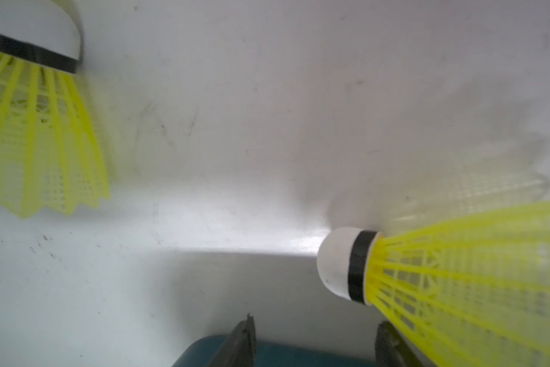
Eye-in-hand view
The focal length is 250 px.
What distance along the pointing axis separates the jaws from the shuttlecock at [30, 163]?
The axial distance from the jaws to the shuttlecock at [30, 163] is 3 centimetres.
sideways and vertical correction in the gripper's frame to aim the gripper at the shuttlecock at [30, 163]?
The in-plane displacement from the gripper axis to the shuttlecock at [30, 163] amounts to 11 centimetres left and 5 centimetres up.
